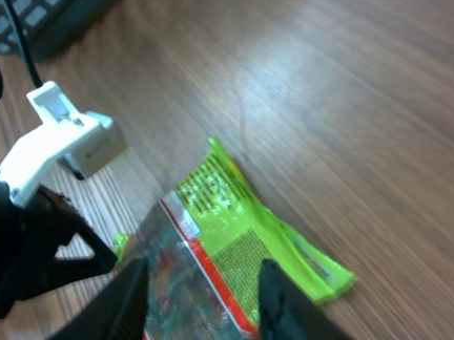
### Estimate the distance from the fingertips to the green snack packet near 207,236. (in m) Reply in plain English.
Around 0.16 meters to the green snack packet near 207,236.

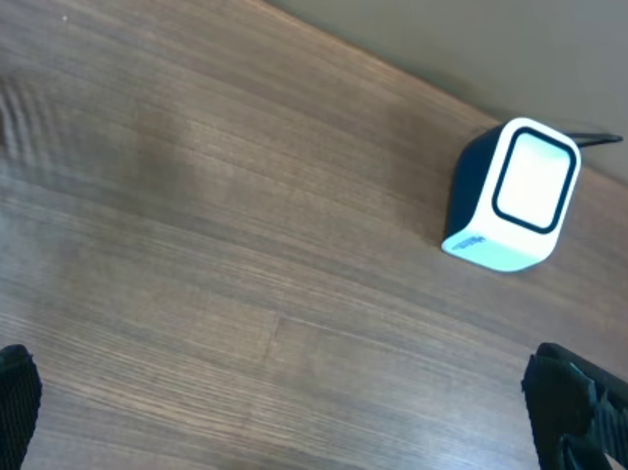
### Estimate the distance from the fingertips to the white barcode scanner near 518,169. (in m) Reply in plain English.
Around 0.39 meters to the white barcode scanner near 518,169.

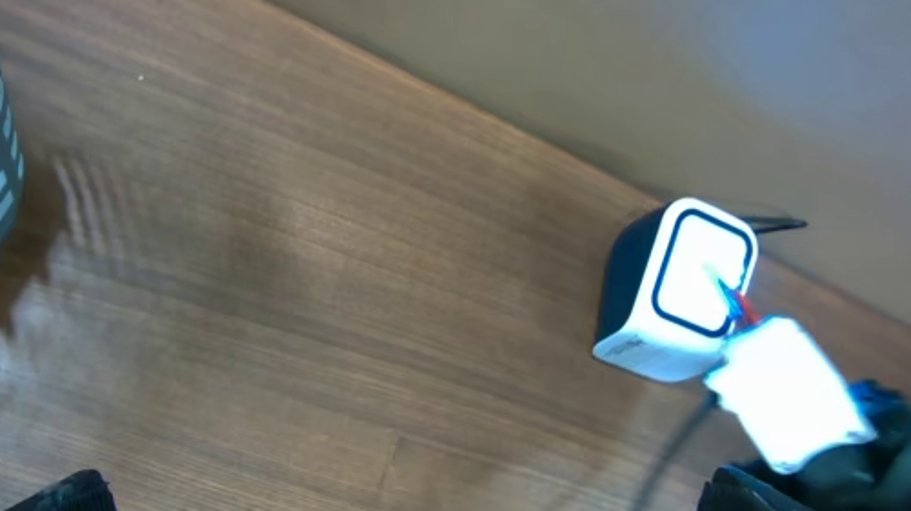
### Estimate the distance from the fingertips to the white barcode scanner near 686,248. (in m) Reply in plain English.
Around 0.39 meters to the white barcode scanner near 686,248.

